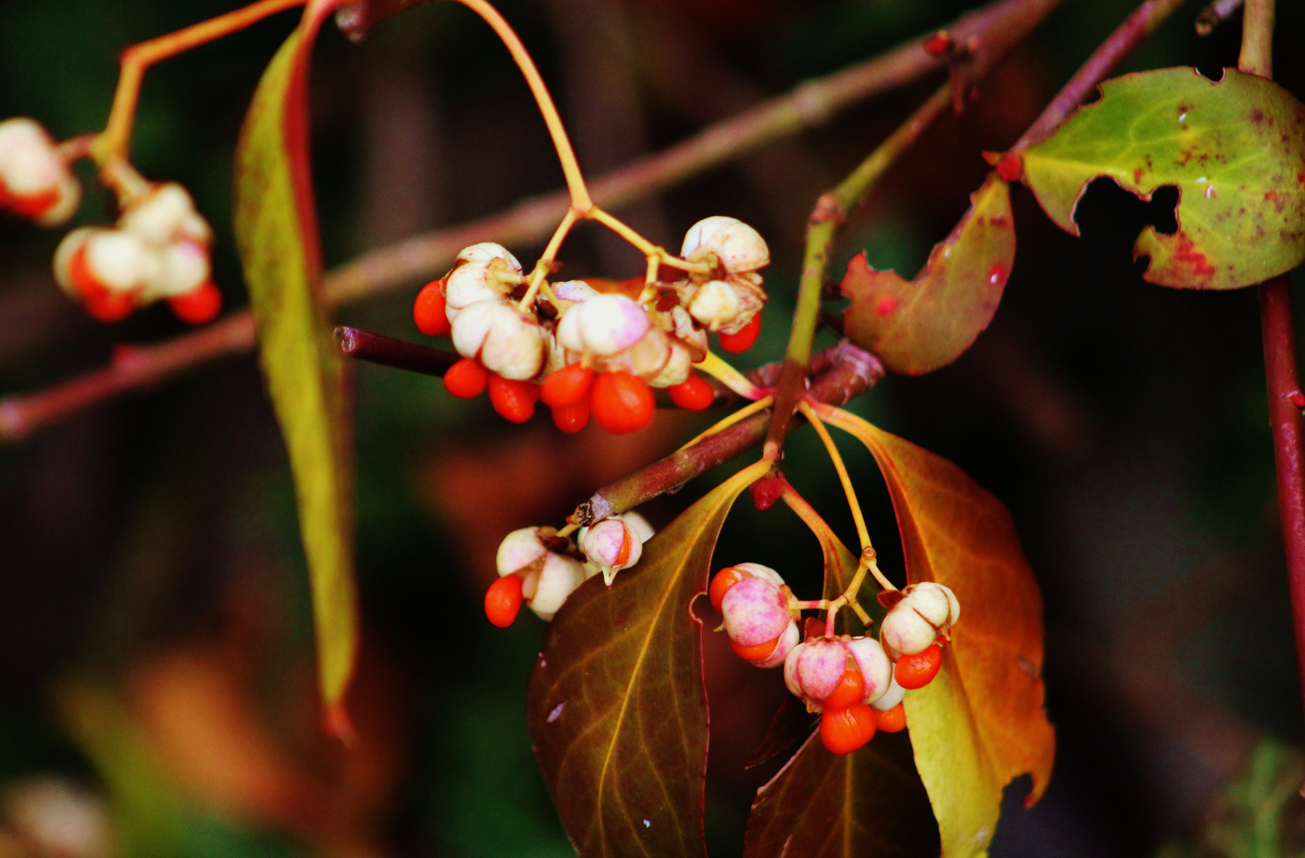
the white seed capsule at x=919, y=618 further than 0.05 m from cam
yes
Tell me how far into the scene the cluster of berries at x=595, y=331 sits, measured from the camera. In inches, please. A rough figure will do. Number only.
4
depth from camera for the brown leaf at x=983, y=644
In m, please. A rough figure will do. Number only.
0.13
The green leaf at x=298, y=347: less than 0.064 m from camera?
no
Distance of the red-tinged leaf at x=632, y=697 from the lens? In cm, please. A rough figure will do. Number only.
12
